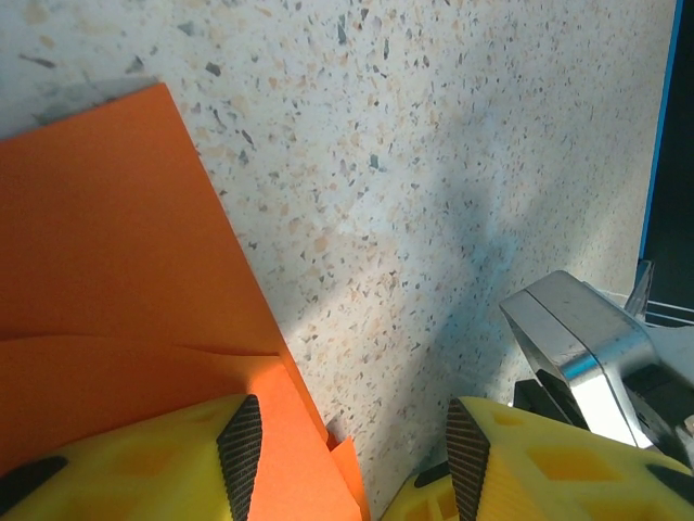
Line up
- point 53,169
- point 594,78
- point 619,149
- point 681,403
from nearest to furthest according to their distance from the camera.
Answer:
1. point 53,169
2. point 681,403
3. point 594,78
4. point 619,149

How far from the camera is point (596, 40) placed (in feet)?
0.732

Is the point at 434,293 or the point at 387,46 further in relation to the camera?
the point at 434,293

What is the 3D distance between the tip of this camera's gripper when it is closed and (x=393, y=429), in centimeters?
6.2

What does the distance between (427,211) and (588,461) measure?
8.6 cm

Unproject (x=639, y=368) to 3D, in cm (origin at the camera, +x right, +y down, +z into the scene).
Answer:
(7.2, 2.7, 10.2)

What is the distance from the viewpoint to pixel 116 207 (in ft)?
0.225

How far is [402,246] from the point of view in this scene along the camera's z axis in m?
0.130

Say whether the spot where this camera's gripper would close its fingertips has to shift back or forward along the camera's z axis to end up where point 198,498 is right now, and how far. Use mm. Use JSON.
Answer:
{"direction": "back", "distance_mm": 32}

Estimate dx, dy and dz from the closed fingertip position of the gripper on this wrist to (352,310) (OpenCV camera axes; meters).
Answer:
(0.000, -0.020, 0.026)

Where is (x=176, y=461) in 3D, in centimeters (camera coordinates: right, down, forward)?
(-2.6, 3.0, 6.3)

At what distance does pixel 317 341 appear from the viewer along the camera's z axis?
0.111m

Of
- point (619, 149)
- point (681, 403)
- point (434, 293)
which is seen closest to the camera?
point (681, 403)

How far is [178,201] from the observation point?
76 millimetres

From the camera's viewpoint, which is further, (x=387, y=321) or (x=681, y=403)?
(x=387, y=321)

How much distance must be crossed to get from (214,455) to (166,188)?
4.6cm

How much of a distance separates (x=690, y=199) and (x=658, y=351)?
495mm

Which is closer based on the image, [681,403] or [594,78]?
[681,403]

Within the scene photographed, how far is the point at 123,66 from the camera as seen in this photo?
66 millimetres

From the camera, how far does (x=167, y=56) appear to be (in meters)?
0.070

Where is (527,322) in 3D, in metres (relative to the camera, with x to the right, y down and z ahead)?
(0.052, 0.018, 0.122)

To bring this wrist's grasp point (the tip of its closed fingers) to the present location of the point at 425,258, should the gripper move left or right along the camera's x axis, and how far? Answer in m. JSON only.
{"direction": "right", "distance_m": 0.025}

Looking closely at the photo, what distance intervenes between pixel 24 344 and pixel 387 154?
9.0cm

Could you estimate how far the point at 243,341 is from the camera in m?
0.092

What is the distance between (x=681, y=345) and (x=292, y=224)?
0.322ft

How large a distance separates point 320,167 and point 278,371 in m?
0.049

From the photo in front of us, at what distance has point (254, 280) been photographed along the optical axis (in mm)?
92
